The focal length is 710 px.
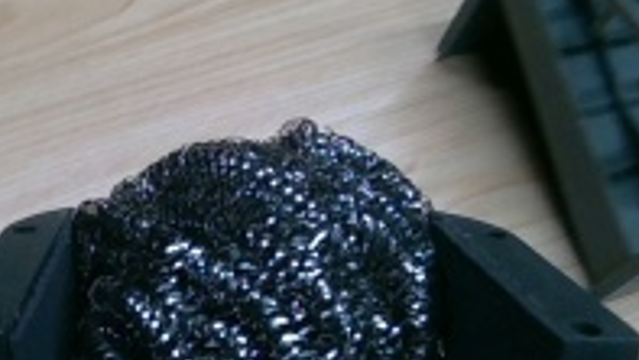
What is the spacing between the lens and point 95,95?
0.652ft

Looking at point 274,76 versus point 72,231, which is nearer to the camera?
point 72,231

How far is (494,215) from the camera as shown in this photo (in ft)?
0.712

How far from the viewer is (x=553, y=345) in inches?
2.93

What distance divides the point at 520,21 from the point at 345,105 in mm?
53

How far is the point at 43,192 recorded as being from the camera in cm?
17.6

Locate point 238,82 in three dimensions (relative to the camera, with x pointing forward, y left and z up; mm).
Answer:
(217, 26, 30)

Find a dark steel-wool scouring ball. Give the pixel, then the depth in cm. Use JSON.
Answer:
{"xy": [257, 335], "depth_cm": 7.6}

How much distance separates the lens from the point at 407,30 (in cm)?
25.2

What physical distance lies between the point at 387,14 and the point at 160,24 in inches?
3.13

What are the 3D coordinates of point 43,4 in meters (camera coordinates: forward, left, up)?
(0.212, 0.086, 0.055)

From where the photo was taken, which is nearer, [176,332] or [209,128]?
[176,332]

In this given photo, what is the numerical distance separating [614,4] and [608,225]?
0.187 ft

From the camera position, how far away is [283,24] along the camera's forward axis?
0.778 ft

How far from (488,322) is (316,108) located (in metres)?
0.142

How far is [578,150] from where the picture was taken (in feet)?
0.678

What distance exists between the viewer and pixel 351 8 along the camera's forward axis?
0.821 feet

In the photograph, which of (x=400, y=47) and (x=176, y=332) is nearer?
(x=176, y=332)
